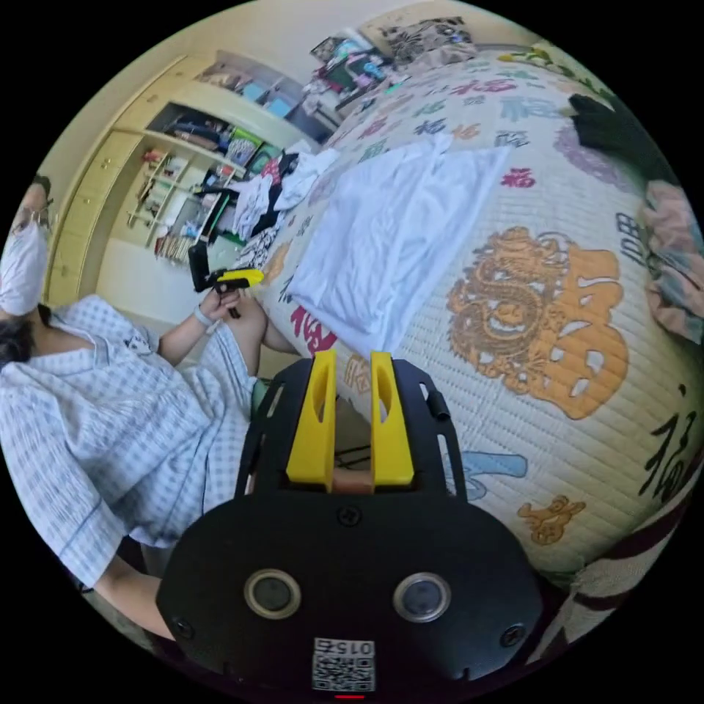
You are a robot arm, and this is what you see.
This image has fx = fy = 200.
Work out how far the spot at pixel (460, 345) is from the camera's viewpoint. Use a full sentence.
Along the camera's viewing axis, the spot at pixel (460, 345) is 15.1 centimeters out.
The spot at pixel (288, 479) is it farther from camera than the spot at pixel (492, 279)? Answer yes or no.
No
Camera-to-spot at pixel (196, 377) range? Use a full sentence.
The spot at pixel (196, 377) lies at roughly 31.7 centimeters from the camera.
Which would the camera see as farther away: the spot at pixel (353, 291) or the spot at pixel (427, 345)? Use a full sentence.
Looking at the spot at pixel (353, 291) and the spot at pixel (427, 345), the one further back is the spot at pixel (353, 291).
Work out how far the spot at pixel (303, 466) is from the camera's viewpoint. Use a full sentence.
The spot at pixel (303, 466) lies at roughly 6.1 centimeters from the camera.
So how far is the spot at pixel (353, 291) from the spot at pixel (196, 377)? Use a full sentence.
The vector from the spot at pixel (353, 291) to the spot at pixel (196, 377) has a length of 32.6 centimeters.
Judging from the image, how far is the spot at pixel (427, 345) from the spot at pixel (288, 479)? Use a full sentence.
The Euclidean distance from the spot at pixel (427, 345) to the spot at pixel (288, 479) measures 15.1 centimeters.
